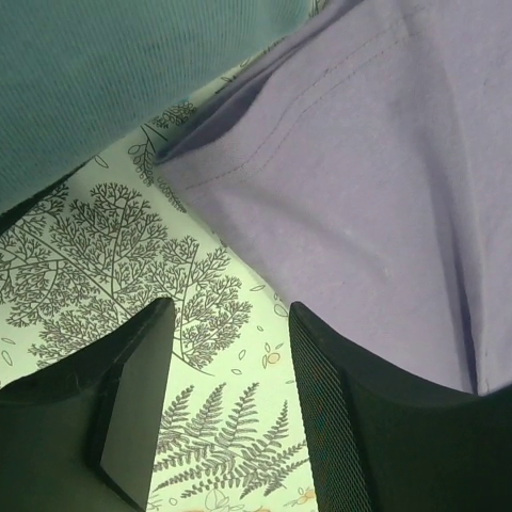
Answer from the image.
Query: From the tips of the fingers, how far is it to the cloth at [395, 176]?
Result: Roughly 10.3 centimeters
